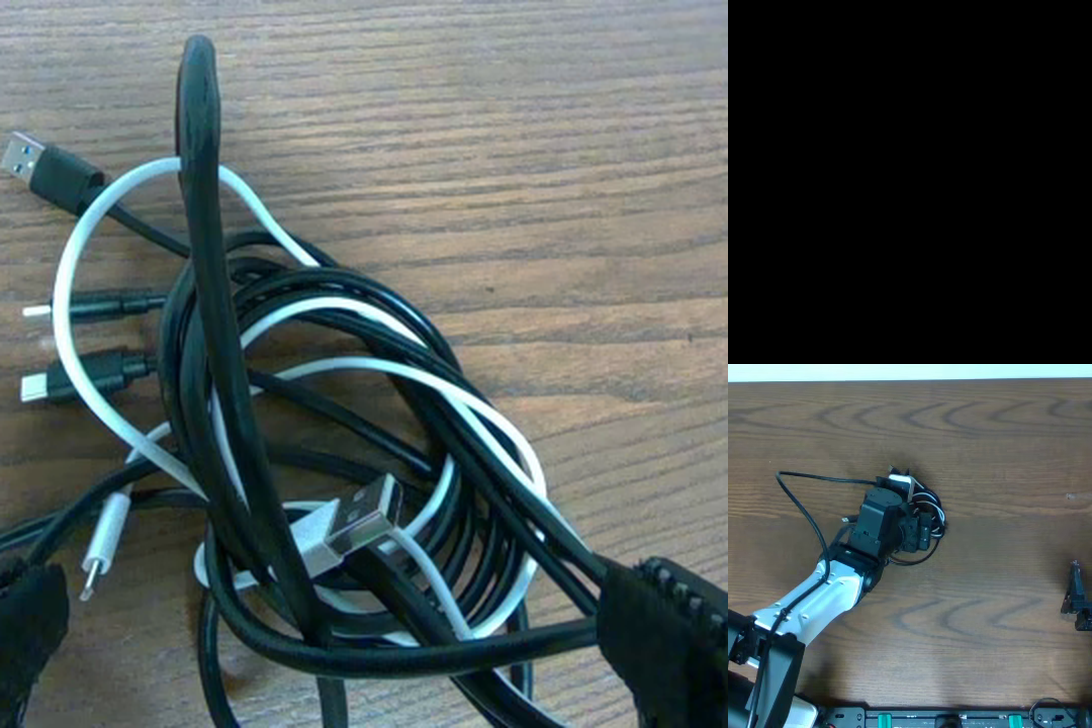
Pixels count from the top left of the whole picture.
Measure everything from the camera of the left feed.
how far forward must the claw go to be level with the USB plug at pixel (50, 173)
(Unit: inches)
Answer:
4.7
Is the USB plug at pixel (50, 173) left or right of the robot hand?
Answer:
left
